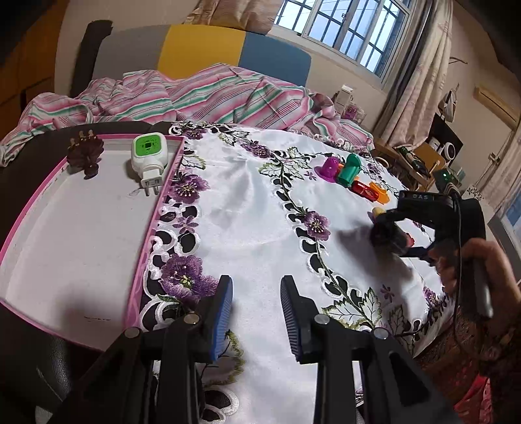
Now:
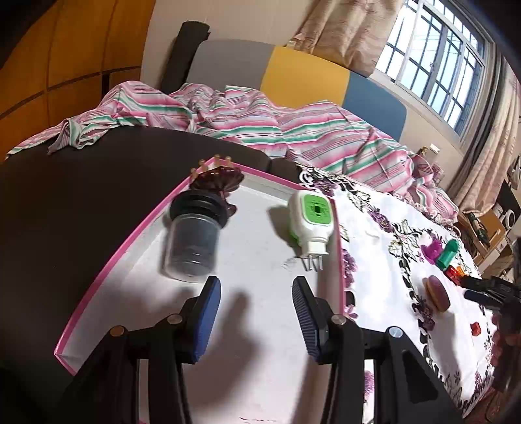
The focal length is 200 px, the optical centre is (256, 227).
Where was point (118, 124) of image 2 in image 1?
[32, 136]
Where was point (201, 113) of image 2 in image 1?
[100, 104]
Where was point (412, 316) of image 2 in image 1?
[287, 226]
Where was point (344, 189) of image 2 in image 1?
[215, 131]
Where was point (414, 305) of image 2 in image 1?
[292, 215]
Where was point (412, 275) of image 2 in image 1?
[294, 190]
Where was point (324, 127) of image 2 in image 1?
[214, 87]
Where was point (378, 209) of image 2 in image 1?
[256, 142]
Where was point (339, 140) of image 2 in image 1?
[227, 94]
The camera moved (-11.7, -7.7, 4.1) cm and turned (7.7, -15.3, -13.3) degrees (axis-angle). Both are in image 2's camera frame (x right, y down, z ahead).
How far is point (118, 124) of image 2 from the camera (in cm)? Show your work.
Same point in image 1: (32, 136)
Lens distortion: too large to triangulate
Estimated depth: about 39.7 cm
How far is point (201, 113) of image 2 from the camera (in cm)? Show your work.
Same point in image 1: (100, 104)
Lens distortion: too large to triangulate
Estimated depth: about 57.9 cm
